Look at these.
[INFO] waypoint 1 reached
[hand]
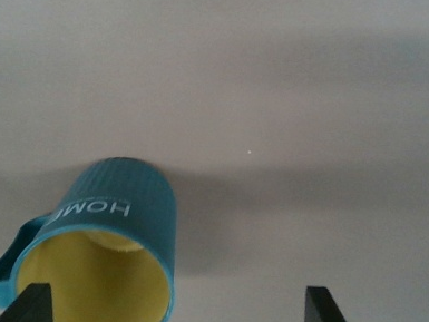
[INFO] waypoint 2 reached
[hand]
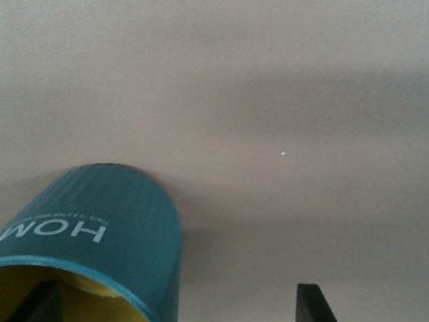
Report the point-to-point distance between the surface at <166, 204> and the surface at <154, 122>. About 1.6 inches
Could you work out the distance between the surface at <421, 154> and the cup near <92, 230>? About 6.3 inches
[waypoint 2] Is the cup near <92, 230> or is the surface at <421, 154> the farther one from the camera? The surface at <421, 154>
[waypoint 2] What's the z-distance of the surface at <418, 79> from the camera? About 7.9 inches
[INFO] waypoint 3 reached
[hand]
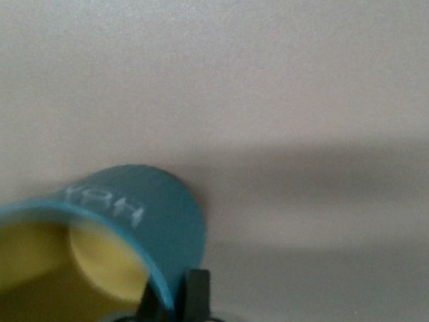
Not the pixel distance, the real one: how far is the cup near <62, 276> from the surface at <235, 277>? About 3.4 inches
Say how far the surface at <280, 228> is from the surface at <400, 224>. About 2.4 inches
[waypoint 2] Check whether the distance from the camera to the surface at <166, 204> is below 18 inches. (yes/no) Yes
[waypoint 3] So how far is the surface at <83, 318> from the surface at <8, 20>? About 5.9 inches
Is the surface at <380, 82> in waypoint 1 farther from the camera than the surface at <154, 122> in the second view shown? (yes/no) Yes
